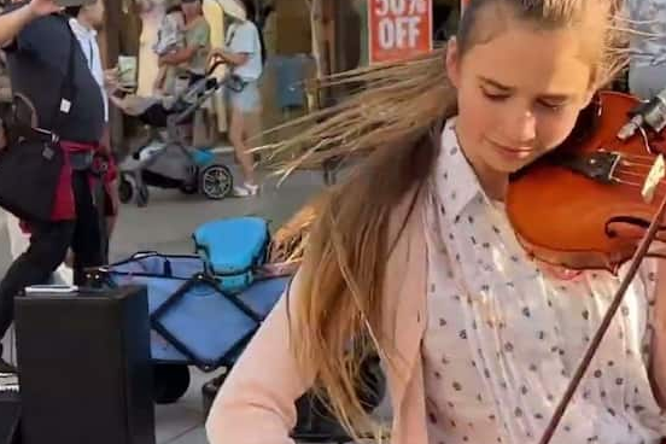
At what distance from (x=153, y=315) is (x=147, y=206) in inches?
214

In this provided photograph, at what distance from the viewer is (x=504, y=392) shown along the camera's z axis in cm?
172

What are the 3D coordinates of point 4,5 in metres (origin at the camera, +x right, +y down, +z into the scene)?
(-1.40, -0.92, 6.10)

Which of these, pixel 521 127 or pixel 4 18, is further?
pixel 4 18

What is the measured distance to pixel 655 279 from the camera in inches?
68.7

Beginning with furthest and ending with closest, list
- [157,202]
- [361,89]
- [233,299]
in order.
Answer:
[157,202] > [233,299] > [361,89]

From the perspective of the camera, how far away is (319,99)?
2.41 metres

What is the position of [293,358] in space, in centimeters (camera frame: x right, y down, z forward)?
(-5, 16, 168)

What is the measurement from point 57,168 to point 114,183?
26.4 inches

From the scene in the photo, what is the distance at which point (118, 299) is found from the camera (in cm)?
417

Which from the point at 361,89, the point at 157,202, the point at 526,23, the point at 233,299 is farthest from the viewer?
the point at 157,202

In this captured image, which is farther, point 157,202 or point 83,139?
point 157,202

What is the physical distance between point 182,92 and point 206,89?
0.19m

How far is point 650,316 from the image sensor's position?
175 cm

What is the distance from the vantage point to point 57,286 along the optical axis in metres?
4.40

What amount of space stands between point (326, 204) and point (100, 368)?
2.53 metres

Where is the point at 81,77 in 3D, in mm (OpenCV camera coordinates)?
(-972, -557, 5516)

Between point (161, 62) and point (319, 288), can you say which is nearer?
point (319, 288)

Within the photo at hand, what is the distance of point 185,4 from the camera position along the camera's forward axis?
1080cm

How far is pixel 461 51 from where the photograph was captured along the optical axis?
165 centimetres

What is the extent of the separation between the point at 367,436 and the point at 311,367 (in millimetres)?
358

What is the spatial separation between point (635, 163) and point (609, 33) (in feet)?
0.53

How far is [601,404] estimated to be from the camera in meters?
1.72
